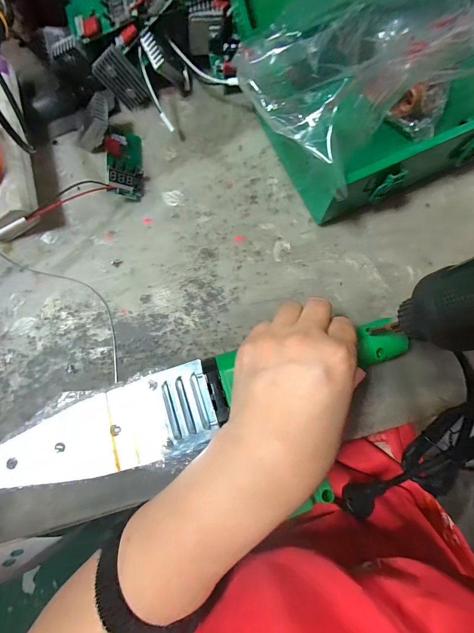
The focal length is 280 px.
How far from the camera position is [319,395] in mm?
154

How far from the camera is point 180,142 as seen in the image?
303mm

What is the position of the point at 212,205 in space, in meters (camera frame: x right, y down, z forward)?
(-0.024, -0.112, 0.285)

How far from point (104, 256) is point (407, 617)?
35.0cm

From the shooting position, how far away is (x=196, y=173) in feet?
0.96

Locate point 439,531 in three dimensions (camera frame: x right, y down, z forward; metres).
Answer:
(0.246, 0.261, 0.345)

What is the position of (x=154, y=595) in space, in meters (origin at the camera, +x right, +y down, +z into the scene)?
(-0.045, 0.152, 0.154)

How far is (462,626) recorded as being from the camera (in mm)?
162

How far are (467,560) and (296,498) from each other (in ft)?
1.13

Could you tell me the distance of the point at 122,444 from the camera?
0.678 ft

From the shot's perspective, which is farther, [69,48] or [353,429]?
[69,48]

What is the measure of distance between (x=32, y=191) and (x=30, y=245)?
5.1 cm

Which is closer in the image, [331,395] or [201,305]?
[331,395]

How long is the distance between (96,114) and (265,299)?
0.24 metres

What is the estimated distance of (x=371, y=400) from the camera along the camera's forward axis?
0.797 feet

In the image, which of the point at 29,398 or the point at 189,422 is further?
the point at 29,398

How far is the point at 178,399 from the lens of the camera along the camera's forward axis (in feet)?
0.70

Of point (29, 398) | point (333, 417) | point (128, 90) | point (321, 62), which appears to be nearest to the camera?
point (333, 417)

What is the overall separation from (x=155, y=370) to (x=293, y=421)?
0.11 m

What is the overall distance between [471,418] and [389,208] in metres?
0.20

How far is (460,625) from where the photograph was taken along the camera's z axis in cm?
16.2

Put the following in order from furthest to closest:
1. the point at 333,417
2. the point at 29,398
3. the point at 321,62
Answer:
the point at 29,398
the point at 321,62
the point at 333,417

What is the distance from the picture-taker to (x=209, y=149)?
0.989ft
